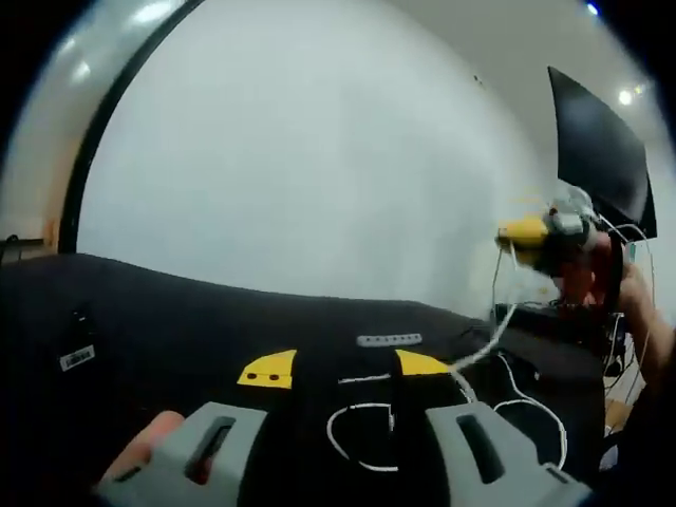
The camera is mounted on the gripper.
Operator: How much distance lies between the point at <181, 171> and the point at <355, 370>, point to point in inches?
Robot: 22.9 inches.
Operator: distance camera the point at <237, 334>
Answer in inches.
Robot: 10.0 inches.
Operator: Estimate the camera's range to the point at <355, 370>. Answer in inches.
Robot: 9.0 inches.
Operator: Between the point at <288, 229> and the point at <208, 314>, what's the distance in inches?
Robot: 13.1 inches.
Operator: What distance is the point at <288, 229> from the camera at in inches?
Robot: 22.8 inches.
